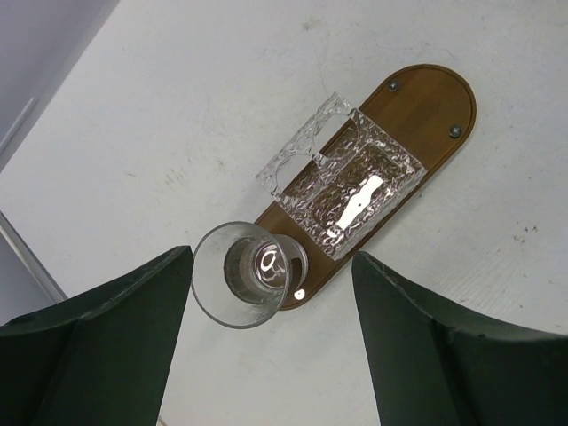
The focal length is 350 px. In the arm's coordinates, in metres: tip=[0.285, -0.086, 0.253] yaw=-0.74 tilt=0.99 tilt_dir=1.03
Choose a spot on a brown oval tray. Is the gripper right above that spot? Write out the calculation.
Brown oval tray: pixel (430, 99)
Spot straight below the gripper: (327, 251)
Error right in the picture ≈ 0.089 m
Error up in the picture ≈ 0.149 m
Picture right, in the arm's axes = (cos(yaw), sin(yaw)) = (cos(-0.74), sin(-0.74)) = (0.738, -0.674)
Picture up, in the arm's axes = (-sin(yaw), cos(yaw)) = (0.674, 0.738)
Move = error right × picture right + error up × picture up = 0.089 × (0.738, -0.674) + 0.149 × (0.674, 0.738) = (0.166, 0.050) m
Target = tip + move = (0.285, -0.086) + (0.166, 0.050) = (0.451, -0.036) m
Length of the move = √(0.166² + 0.050²) = 0.173 m
Lined up (within 0.02 m)? 0.173 ≥ 0.02, so no
